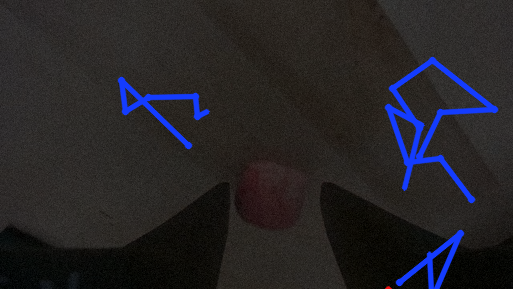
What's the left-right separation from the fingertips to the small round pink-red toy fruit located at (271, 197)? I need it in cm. 0.4 to the left
